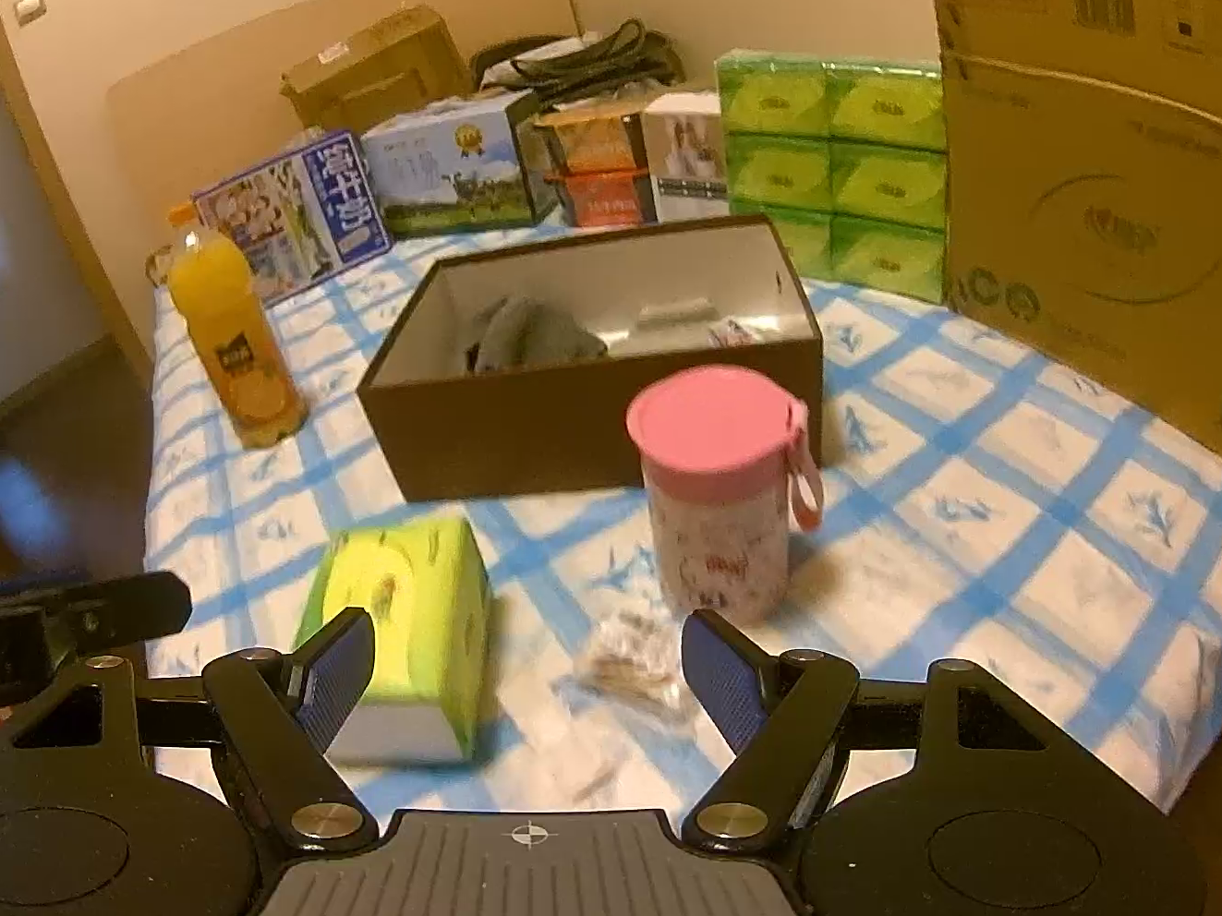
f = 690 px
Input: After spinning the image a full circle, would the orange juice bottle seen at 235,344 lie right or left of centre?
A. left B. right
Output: A.
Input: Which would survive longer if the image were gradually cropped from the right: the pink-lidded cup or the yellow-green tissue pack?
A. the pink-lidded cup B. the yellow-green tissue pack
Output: B.
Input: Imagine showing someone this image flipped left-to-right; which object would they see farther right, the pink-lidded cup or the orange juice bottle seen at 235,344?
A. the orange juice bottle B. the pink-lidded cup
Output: A.
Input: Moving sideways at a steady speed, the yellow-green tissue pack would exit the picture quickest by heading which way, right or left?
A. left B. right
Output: A.
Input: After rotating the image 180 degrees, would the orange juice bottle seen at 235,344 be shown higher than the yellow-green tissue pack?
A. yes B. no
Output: B.
